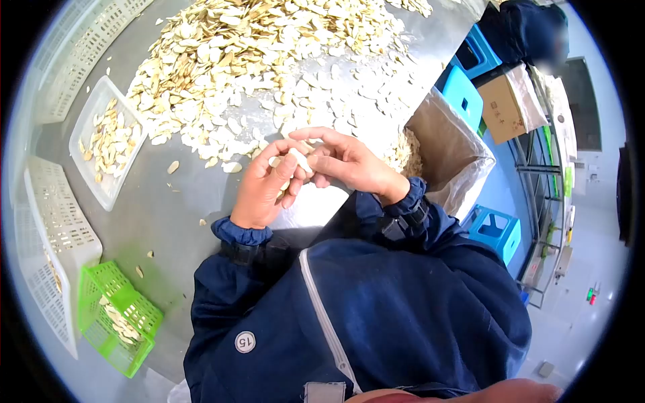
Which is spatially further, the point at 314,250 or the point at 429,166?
the point at 429,166

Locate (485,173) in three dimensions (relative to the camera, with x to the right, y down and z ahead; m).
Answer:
(0.551, -0.069, 0.508)

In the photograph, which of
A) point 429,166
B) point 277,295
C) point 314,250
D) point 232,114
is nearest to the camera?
point 277,295

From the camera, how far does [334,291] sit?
7.73 inches

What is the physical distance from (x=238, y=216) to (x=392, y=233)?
0.753ft

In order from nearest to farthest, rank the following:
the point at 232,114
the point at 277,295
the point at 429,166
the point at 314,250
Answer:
the point at 277,295 → the point at 314,250 → the point at 232,114 → the point at 429,166

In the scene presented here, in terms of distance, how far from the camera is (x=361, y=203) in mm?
447

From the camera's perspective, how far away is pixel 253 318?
215 millimetres

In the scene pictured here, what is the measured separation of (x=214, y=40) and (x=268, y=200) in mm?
295

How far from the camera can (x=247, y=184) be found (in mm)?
268

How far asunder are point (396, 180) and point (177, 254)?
1.343 ft

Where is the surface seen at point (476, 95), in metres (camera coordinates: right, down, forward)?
(0.764, -0.474, 0.679)

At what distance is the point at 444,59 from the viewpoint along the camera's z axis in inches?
15.65

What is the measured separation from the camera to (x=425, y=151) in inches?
31.43

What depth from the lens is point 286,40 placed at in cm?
29.1

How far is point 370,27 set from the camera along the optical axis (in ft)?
1.111

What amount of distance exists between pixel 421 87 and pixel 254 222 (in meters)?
0.450

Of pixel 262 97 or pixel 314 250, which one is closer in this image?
pixel 314 250

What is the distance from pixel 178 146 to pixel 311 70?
27.9cm

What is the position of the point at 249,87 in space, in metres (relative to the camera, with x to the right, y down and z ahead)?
(-0.119, -0.187, 0.316)

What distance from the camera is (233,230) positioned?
275 mm

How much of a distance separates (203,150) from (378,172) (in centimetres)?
28.6
